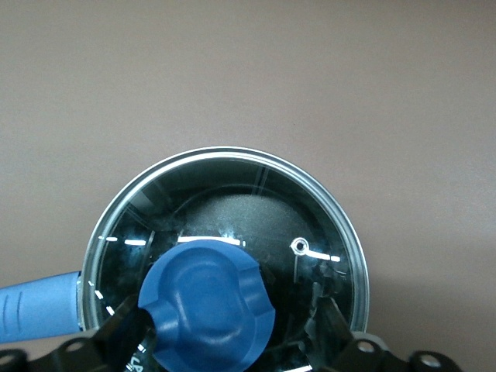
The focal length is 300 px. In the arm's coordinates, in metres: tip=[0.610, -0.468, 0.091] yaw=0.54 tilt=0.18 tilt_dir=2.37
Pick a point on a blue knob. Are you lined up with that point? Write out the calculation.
Blue knob: at (204, 296)
Where the gripper would land: (231, 302)
Gap right in the picture ~ -0.009 m
Gap up in the picture ~ 0.012 m
Picture right, in the arm's axes = (cos(yaw), sin(yaw)) = (cos(0.54), sin(0.54)) = (0.858, 0.514)
Picture up, in the arm's axes = (-sin(yaw), cos(yaw)) = (-0.514, 0.858)
Move = gap right * picture right + gap up * picture up = -0.009 * (0.858, 0.514) + 0.012 * (-0.514, 0.858) = (-0.014, 0.006) m
Target = tip + move = (0.610, -0.468) + (-0.014, 0.006) = (0.596, -0.462) m
Distance to move = sqrt((-0.014)**2 + 0.006**2) = 0.015 m
Lined up (within 0.02 m)? 0.015 < 0.02, so yes
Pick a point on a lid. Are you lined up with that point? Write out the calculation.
Lid: at (243, 198)
Where the gripper would land: (231, 302)
Gap right in the picture ~ 0.003 m
Gap up in the picture ~ 0.060 m
Picture right, in the arm's axes = (cos(yaw), sin(yaw)) = (cos(0.54), sin(0.54)) = (0.858, 0.514)
Picture up, in the arm's axes = (-sin(yaw), cos(yaw)) = (-0.514, 0.858)
Move = gap right * picture right + gap up * picture up = 0.003 * (0.858, 0.514) + 0.060 * (-0.514, 0.858) = (-0.028, 0.053) m
Target = tip + move = (0.610, -0.468) + (-0.028, 0.053) = (0.582, -0.415) m
Distance to move = sqrt((-0.028)**2 + 0.053**2) = 0.060 m
Lined up (within 0.02 m)? 0.060 >= 0.02, so no
